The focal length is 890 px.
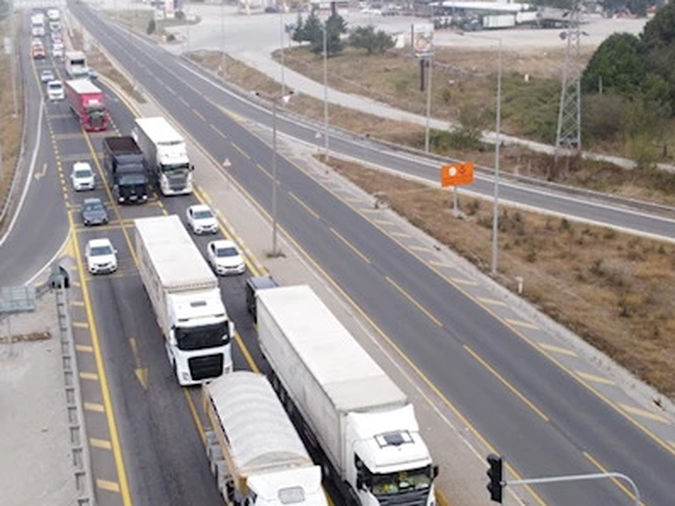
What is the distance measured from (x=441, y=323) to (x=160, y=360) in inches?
504

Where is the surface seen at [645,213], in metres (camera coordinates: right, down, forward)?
(20.44, -2.65, 59.33)

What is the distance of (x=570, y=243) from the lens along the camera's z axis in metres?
53.3

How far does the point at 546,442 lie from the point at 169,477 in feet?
41.8

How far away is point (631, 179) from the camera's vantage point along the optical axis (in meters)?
68.3

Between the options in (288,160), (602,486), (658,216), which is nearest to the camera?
(602,486)

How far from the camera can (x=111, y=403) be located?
3372 cm

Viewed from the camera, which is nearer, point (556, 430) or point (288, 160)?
point (556, 430)

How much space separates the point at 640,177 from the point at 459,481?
46.0 m

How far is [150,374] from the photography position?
1411 inches

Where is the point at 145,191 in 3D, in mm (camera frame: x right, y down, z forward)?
(-12827, -4141, 59669)

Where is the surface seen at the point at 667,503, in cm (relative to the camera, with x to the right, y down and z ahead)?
(1000, 760, 2710)

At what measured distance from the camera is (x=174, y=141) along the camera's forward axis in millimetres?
61375

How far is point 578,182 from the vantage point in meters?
69.1

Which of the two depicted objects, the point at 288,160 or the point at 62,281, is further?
the point at 288,160

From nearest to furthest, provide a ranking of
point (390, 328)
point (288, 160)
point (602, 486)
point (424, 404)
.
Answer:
point (602, 486)
point (424, 404)
point (390, 328)
point (288, 160)

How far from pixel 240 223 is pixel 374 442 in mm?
33622

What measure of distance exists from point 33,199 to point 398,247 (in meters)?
27.0

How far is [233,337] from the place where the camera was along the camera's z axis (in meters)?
39.2

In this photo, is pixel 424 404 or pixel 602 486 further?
pixel 424 404

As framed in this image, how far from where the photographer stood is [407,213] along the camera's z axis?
193ft

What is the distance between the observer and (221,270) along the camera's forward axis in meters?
46.9

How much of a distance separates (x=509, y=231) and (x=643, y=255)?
8471mm
